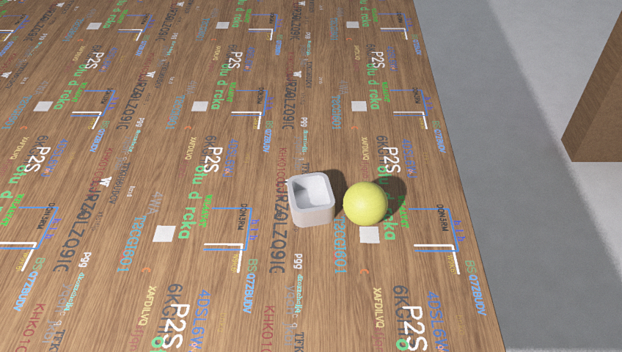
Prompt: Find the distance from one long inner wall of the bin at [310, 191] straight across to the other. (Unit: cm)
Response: 5.1 centimeters.

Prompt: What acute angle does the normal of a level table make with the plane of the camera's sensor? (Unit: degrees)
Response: 46 deg.

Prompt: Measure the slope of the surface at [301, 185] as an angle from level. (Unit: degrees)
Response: 90 deg.

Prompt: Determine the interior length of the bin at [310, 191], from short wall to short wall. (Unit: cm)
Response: 6.3 centimeters.

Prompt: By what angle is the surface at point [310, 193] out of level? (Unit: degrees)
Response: 0 deg.

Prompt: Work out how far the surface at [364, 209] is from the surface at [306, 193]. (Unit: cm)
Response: 12.1 centimeters.

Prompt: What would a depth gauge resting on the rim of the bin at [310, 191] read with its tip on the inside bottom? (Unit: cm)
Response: 2.8 centimeters.

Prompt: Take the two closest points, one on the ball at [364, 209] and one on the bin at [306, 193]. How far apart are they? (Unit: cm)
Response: 1.2 centimeters.

